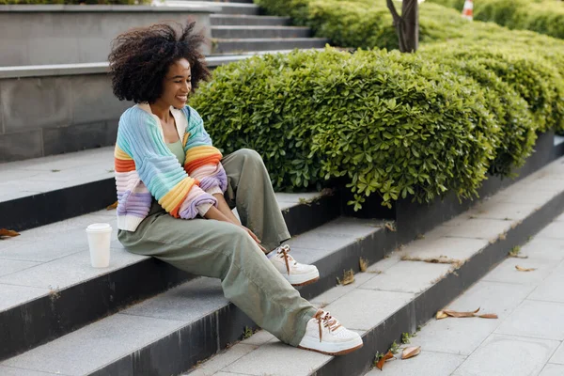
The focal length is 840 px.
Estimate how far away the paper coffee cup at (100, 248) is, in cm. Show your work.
Endpoints: (98, 222), (98, 268)
Actual size ≈ 20.5 cm
Size in pixels = 268 - 222 = 46 px
Depth = focal length · actual size / size in pixels = 840 · 20.5 / 46 = 374.3 cm
